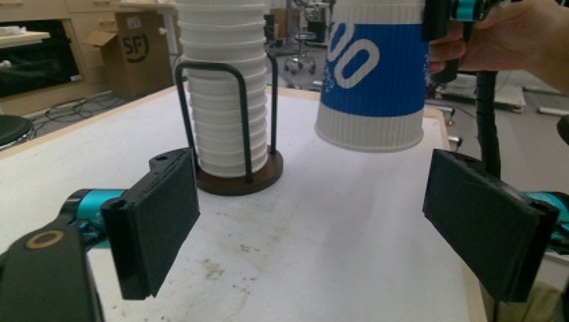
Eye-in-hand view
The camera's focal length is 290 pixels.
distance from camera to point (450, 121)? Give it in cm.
215.2 cm.
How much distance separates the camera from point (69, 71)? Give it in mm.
2320 mm.
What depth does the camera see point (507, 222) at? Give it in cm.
6.5 cm.
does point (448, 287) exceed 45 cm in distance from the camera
No.
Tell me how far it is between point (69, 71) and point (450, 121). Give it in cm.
299.5 cm.
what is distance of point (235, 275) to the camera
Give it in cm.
21.4 cm.
